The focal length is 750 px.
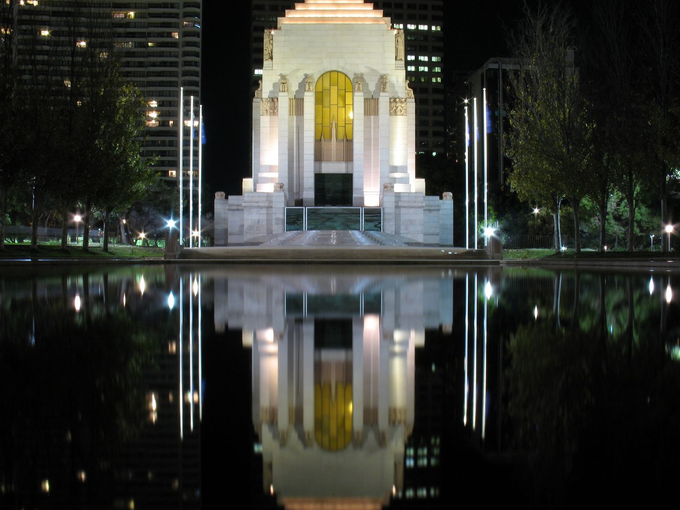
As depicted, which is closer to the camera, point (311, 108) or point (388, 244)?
point (388, 244)

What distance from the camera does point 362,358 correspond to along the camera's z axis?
6672 millimetres

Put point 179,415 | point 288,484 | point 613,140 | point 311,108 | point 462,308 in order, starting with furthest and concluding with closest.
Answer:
point 311,108 > point 613,140 > point 462,308 > point 179,415 > point 288,484

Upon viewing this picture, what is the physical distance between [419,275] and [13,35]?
27818mm

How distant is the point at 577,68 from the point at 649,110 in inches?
206

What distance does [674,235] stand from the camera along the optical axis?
1927 inches

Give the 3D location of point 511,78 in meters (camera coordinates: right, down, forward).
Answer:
(9.88, -10.16, 43.50)

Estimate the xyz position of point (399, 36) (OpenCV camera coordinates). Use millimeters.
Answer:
(4933, -18219, 62922)

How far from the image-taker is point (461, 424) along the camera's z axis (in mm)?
4229

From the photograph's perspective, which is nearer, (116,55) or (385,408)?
(385,408)

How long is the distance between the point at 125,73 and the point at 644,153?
96.9 ft

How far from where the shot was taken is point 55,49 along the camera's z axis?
139 feet

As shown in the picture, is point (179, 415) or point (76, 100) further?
point (76, 100)

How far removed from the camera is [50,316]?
10.2m

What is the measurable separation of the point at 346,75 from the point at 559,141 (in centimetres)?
2897

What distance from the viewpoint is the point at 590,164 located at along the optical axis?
3601 cm

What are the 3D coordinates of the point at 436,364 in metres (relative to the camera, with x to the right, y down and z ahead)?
(0.82, 0.93, 6.37)

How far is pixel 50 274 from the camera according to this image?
23525 millimetres

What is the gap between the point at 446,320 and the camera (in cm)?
1001

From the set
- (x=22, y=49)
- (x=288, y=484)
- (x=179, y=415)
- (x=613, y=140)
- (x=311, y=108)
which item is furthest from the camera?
(x=311, y=108)

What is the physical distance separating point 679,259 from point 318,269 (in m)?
14.8

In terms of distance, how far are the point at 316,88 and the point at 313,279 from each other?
4529cm

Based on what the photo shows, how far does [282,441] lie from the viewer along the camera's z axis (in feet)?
12.6
